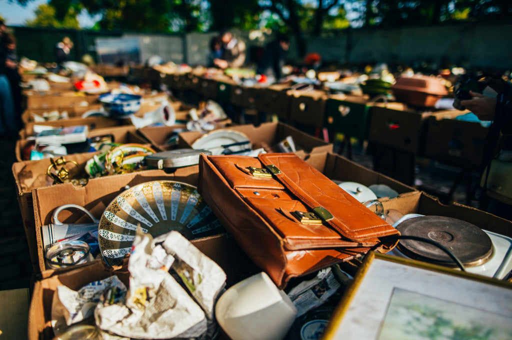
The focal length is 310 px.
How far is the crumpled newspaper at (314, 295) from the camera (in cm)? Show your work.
Opposite edges: (293, 304), (336, 278)
Real size ≈ 17.9 cm
Size in the image = sqrt((336 - 293)^2 + (304 - 278)^2) = 50 px
Depth = focal length * real size / size in the image = 310 * 17.9 / 50 = 111.0 cm
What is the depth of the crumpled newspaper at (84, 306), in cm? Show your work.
Opposite edges: (51, 323), (125, 285)
Real size ≈ 27.5 cm
Size in the image = sqrt((125 - 51)^2 + (323 - 285)^2) = 83 px
Depth = focal length * real size / size in the image = 310 * 27.5 / 83 = 102.7 cm
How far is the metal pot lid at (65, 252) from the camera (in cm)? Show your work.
Opposite edges: (45, 257), (90, 249)
Real size ≈ 18.0 cm
Size in the image = sqrt((90 - 45)^2 + (257 - 249)^2) = 46 px
Depth = focal length * real size / size in the image = 310 * 18.0 / 46 = 121.3 cm
